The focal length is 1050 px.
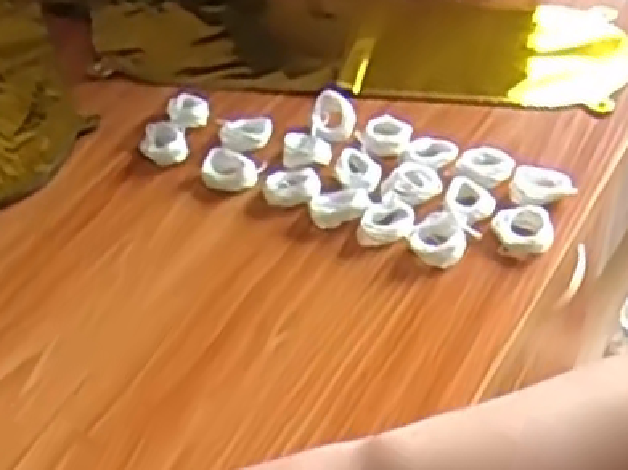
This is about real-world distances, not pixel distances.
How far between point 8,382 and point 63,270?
0.081m

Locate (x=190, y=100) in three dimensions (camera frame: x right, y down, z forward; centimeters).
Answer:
(-7.6, -8.3, 64.1)

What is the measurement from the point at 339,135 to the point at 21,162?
0.618 ft

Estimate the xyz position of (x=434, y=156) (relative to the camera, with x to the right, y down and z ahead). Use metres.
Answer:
(0.068, -0.045, 0.600)

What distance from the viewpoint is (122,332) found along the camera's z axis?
1.701ft

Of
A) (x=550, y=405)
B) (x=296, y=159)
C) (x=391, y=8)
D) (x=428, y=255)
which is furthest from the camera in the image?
(x=391, y=8)

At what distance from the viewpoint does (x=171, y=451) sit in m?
0.474

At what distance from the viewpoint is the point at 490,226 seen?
562mm

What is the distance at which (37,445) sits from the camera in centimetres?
46.7

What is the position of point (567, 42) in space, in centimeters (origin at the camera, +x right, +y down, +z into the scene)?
(17.0, -12.9, 71.3)

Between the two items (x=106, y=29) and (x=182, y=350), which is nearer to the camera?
(x=182, y=350)

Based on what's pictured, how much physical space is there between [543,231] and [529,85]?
168 millimetres

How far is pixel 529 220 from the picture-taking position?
0.557 m

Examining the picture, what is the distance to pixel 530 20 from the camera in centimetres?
72.4

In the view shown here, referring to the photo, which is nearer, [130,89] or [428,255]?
[428,255]

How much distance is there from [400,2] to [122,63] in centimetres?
21.1

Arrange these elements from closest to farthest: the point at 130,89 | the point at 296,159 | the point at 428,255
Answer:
the point at 428,255, the point at 296,159, the point at 130,89

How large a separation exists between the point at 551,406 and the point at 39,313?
0.859 feet

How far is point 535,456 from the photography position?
0.391 metres

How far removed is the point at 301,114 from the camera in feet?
2.127

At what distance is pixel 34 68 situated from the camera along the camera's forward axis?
0.712m

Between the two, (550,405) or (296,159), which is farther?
(296,159)

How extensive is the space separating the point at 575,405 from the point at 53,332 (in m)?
0.254
